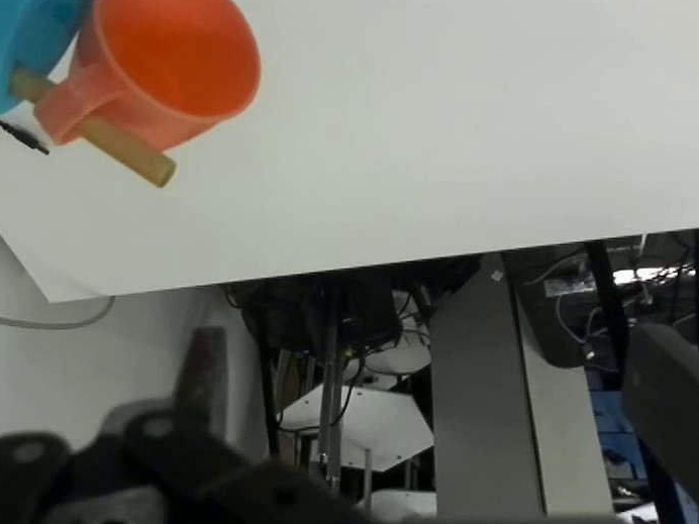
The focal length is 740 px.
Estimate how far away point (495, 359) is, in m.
1.404
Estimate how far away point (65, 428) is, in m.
0.921
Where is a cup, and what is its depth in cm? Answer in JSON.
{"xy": [162, 78], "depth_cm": 22.9}
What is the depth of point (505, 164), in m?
0.591
